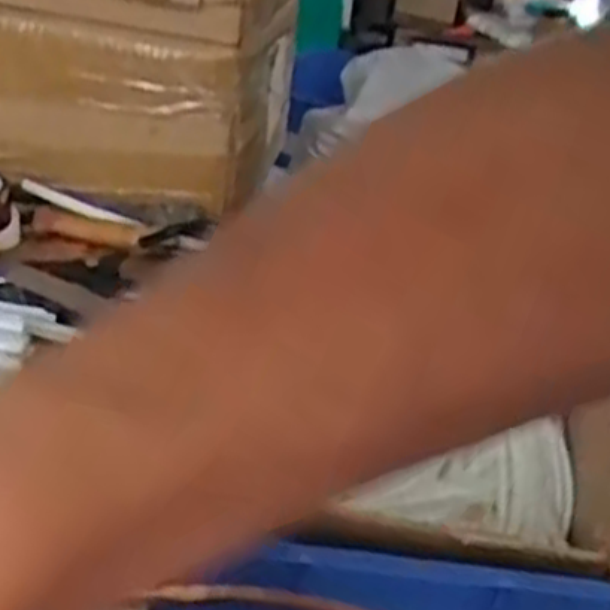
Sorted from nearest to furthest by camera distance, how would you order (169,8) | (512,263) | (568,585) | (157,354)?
(157,354)
(512,263)
(568,585)
(169,8)

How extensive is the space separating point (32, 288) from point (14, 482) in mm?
700

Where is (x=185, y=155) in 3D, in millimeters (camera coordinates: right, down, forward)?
(-112, -140, 1031)

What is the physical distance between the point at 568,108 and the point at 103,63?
87.5 cm

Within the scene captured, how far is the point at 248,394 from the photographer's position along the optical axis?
165mm

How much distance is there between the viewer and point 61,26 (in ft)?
3.329

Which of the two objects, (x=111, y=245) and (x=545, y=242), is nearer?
(x=545, y=242)

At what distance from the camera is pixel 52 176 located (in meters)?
1.063

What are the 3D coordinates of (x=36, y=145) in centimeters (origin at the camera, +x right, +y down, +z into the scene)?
(-25.7, -15.1, 105.2)

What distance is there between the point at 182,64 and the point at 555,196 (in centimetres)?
85.7

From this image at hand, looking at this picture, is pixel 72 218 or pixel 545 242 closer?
pixel 545 242

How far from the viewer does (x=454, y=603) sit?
729 mm

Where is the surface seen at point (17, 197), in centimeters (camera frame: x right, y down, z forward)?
(-26.2, -9.6, 99.4)

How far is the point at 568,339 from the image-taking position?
19.4 centimetres

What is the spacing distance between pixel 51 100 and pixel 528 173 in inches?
35.24

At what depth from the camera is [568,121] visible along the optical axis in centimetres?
19.7

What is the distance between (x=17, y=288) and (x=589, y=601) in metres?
0.478

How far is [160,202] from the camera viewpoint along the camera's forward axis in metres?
1.023

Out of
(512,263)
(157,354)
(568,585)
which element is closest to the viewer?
(157,354)

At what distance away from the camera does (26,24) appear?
3.328 feet

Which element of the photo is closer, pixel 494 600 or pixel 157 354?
pixel 157 354

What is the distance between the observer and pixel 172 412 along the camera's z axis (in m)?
0.154

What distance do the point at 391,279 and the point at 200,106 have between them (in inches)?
34.10
